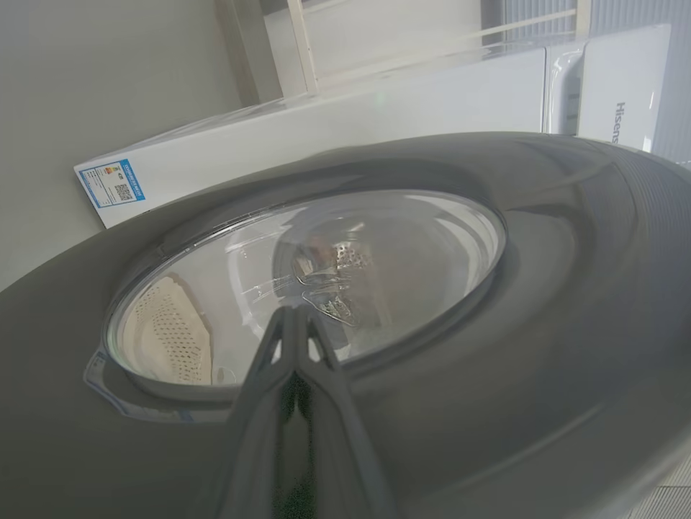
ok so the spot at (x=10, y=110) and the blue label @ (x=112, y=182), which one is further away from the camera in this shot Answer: the blue label @ (x=112, y=182)
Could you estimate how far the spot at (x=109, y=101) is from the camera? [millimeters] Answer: 588 mm
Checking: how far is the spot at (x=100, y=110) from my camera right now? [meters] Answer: 0.570 m
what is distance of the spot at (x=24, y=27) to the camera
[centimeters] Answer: 44.9 cm
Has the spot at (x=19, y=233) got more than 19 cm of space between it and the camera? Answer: yes
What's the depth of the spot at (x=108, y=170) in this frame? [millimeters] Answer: 545 mm
